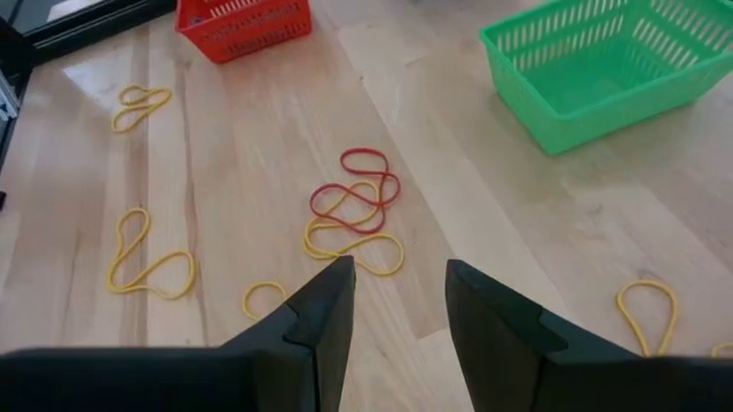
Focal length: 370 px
**Which half of the photo could be discarded by mistake without losing the red basket at pixel [233, 28], left or right?**
right

**If the left and right halves of the photo were swapped, would the red basket at pixel [233, 28] end up in the right half?**
yes

